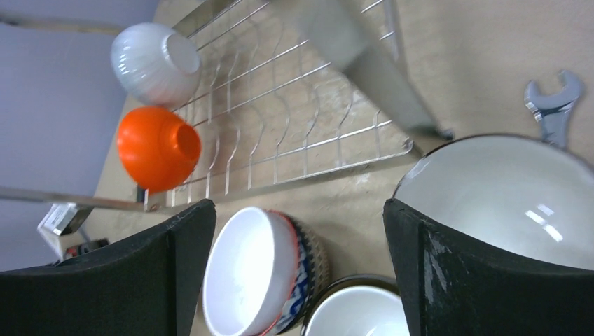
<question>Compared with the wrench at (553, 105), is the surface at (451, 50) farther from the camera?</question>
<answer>yep</answer>
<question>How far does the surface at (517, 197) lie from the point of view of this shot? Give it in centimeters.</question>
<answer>That's 18.1 cm.</answer>
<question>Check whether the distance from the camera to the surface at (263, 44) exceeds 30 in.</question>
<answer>nope</answer>
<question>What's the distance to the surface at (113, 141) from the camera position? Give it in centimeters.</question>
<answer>About 71.1 cm.</answer>
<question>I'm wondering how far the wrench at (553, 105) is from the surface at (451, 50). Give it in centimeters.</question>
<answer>9.8 cm or so.</answer>
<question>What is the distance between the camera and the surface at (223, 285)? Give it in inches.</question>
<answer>Somewhere near 11.6 in.</answer>
